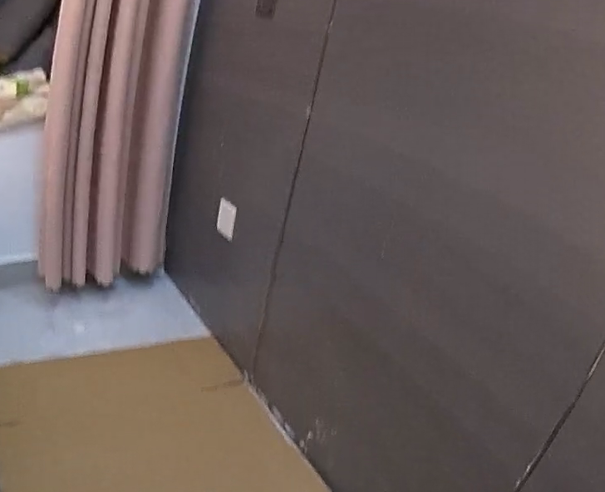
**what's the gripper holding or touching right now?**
no gripper is visible in the photo, so i can't see it holding or touching anything.

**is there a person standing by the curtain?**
no

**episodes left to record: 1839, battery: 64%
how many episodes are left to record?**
there are 1839 episodes left to record.

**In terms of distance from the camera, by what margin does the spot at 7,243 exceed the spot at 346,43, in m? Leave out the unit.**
0.52

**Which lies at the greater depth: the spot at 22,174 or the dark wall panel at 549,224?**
spot at 22,174

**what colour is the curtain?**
dusty pink

